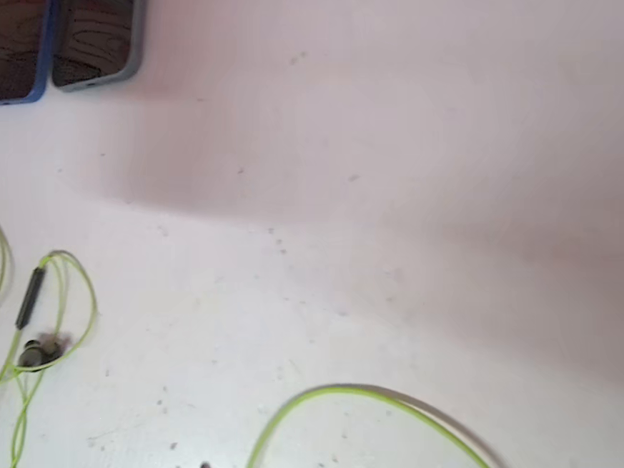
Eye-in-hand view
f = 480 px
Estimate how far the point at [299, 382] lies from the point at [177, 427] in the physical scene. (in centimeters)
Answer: 6.9 cm
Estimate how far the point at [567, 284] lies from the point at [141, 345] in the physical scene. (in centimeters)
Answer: 19.1 cm
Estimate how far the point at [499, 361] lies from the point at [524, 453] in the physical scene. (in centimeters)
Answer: 2.9 cm
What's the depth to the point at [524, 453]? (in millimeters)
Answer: 179 mm
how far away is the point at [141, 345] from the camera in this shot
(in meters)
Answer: 0.242 m
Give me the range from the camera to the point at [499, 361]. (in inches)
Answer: 7.3 in
